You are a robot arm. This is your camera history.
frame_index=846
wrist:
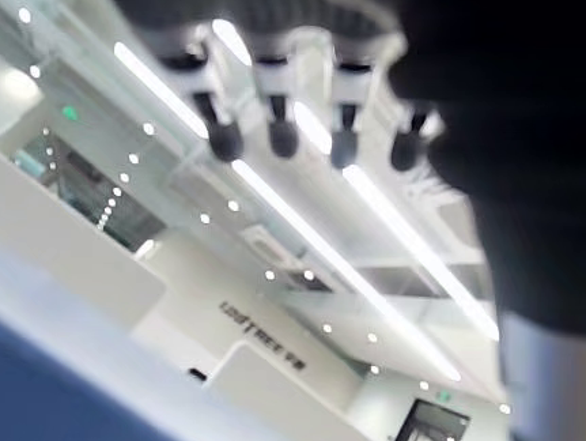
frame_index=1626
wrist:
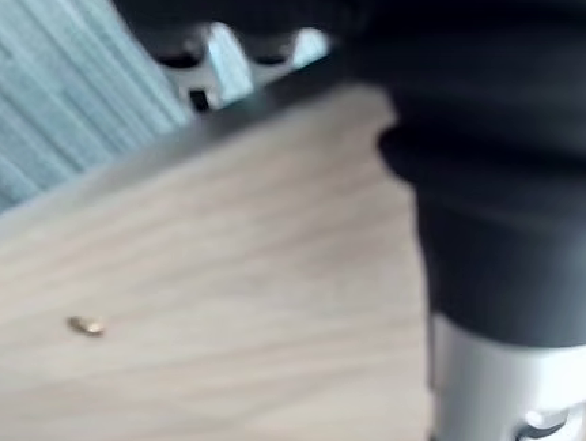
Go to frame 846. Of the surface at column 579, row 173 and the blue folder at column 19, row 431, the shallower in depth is the surface at column 579, row 173.
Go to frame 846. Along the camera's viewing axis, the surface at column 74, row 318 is 114 millimeters out.
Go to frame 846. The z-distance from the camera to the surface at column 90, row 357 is 81 millimeters.
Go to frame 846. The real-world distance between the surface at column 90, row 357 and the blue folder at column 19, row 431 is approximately 15 millimeters.
